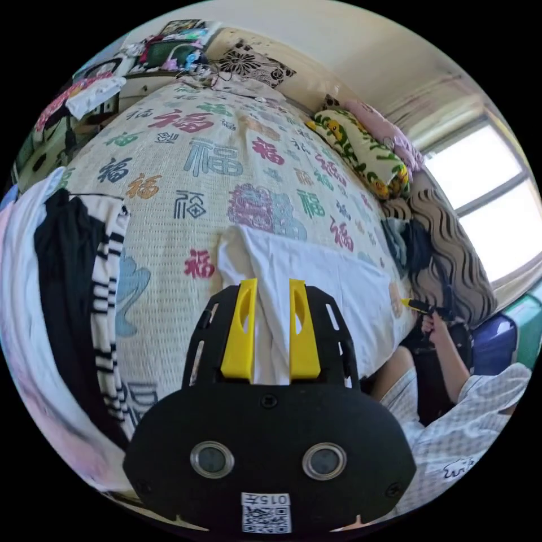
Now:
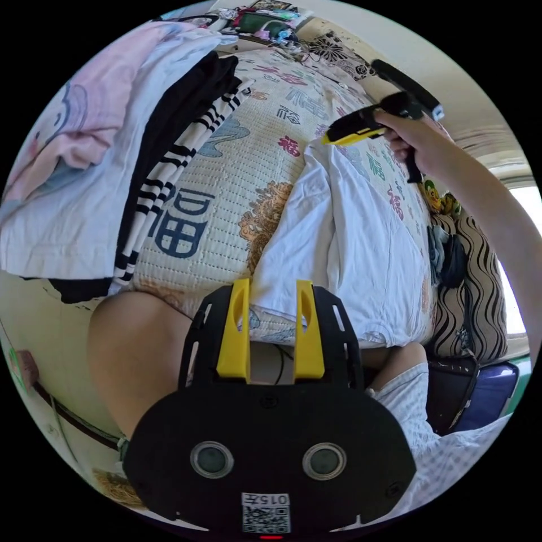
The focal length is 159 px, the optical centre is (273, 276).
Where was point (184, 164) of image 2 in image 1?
[116, 363]
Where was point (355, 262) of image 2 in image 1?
hidden
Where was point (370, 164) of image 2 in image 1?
[304, 205]
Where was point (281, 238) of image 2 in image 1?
hidden
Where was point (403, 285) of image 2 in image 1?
[367, 323]
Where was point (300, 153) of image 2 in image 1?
[215, 265]
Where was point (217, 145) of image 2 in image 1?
[128, 315]
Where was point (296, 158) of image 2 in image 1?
[212, 279]
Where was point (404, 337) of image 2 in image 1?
[383, 358]
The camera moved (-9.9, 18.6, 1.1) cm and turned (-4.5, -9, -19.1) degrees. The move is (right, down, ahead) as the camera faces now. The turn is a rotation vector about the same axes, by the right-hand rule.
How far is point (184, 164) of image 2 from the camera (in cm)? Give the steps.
Same point in image 1: (116, 363)
Lens distortion: too large to triangulate
Depth by eye ~ 16.2 cm
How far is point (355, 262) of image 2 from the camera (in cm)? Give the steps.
Same point in image 1: hidden, so can't triangulate
Depth by eye ~ 29.1 cm
